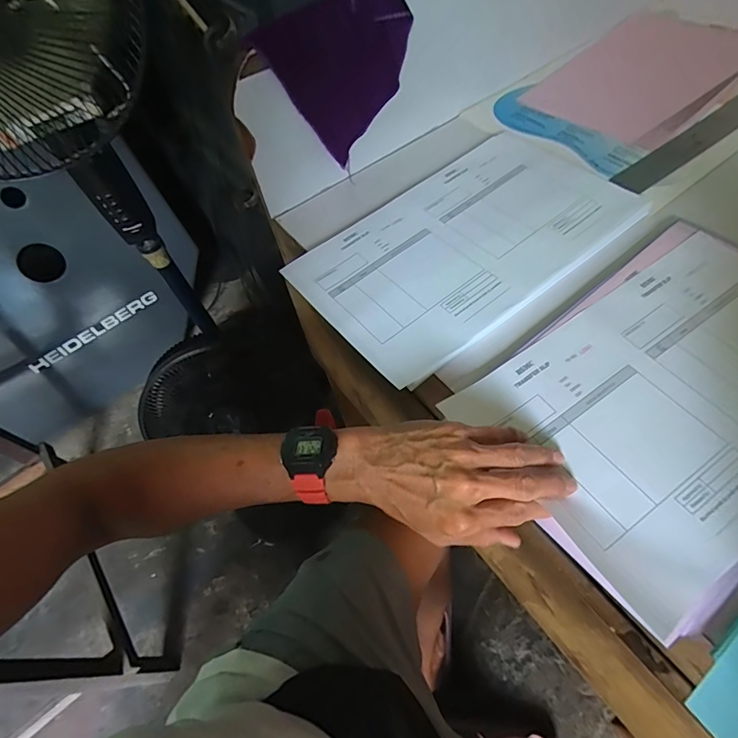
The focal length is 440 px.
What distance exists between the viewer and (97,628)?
1.113 meters

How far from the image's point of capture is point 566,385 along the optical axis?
0.394 metres

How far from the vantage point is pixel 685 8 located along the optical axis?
0.778 metres

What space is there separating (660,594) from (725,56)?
843 mm

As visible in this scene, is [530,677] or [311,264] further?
[530,677]

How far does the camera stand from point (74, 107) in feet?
1.991

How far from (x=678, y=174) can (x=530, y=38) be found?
0.996ft

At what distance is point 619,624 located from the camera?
380 mm

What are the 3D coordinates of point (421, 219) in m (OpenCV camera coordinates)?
(0.064, -0.179, 0.533)

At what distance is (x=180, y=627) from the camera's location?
107.8 centimetres

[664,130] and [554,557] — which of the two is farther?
[664,130]

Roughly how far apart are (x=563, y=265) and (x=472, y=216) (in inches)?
5.03

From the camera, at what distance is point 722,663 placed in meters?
0.276

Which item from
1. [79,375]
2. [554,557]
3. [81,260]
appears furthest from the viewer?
[79,375]

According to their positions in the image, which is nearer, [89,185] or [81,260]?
[89,185]

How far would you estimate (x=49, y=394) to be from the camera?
1432mm

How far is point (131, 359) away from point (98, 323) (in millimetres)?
286

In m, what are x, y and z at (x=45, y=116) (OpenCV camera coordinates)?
(-0.435, -0.339, 0.596)

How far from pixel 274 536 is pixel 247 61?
41.56 inches

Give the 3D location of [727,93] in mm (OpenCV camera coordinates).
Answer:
(506, -390, 628)

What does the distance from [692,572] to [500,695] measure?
2.776 feet

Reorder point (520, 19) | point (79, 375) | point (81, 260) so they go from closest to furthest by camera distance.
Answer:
point (520, 19) < point (81, 260) < point (79, 375)

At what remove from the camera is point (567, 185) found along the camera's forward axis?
542mm
